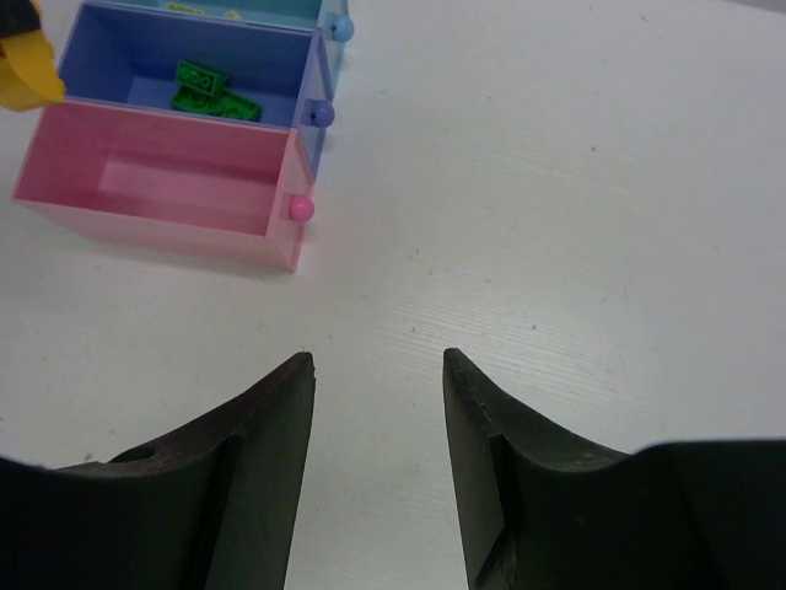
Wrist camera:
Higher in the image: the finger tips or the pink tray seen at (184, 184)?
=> The pink tray seen at (184, 184)
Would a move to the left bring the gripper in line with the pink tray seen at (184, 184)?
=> Yes
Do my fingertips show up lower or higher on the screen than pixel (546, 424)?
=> Higher
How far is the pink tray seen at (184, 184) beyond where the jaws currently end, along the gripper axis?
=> 0.225 metres
